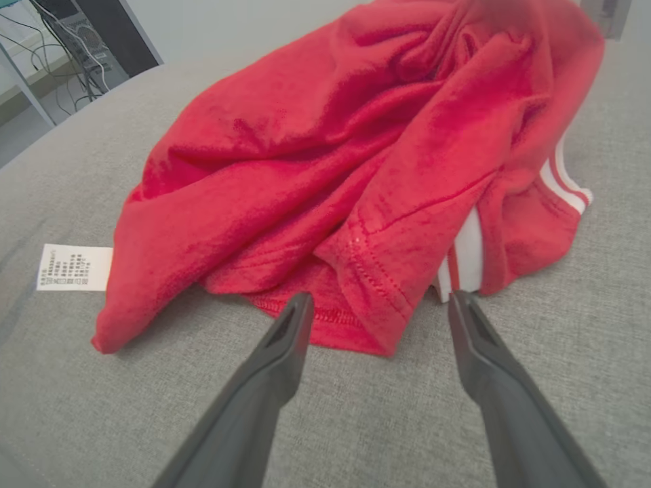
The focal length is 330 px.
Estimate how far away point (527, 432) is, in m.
0.063
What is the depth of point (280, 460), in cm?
13.5
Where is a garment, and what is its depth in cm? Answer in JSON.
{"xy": [363, 169], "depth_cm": 14.0}
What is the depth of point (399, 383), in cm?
13.8
